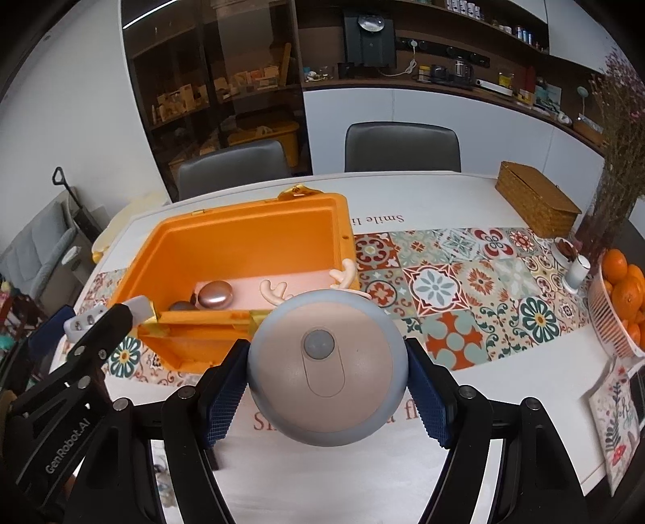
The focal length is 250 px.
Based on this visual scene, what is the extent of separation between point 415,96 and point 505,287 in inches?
37.83

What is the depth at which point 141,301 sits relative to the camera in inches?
5.16

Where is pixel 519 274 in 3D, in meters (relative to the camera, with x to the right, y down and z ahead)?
(0.372, -0.006, 0.375)

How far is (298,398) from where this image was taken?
8.5cm

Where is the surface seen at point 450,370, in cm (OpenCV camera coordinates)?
(16.4, 12.3, 28.4)

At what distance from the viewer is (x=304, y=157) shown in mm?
1207

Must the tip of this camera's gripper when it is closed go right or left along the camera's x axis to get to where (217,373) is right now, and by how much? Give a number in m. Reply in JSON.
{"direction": "left", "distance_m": 0.042}

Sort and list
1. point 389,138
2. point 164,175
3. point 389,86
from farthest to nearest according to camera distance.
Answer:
point 164,175
point 389,86
point 389,138

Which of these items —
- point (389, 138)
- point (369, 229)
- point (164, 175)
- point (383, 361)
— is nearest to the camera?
point (383, 361)

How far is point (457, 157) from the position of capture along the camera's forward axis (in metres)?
0.652

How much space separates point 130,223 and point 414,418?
97.2 centimetres

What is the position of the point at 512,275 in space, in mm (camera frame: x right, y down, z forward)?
(354, -4, 376)

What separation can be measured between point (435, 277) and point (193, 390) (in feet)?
1.307

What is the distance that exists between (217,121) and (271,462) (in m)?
1.310

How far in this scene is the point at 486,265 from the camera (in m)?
0.401

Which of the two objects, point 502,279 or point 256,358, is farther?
point 502,279

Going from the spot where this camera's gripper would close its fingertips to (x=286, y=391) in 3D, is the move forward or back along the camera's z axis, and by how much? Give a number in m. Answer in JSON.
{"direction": "back", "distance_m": 0.043}

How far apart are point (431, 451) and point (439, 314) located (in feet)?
0.654

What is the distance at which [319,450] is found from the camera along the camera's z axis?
0.774 feet

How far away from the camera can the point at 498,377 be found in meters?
0.262

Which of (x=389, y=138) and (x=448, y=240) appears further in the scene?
(x=389, y=138)

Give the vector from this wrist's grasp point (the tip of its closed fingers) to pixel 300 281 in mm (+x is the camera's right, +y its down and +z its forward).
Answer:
(-41, -31, 263)

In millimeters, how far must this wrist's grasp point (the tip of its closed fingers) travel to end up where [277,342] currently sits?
42

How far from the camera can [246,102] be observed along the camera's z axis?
1.237 m

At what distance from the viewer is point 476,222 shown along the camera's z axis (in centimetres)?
48.9

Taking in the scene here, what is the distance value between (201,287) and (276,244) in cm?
17.0

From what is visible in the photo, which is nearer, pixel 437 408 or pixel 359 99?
pixel 437 408
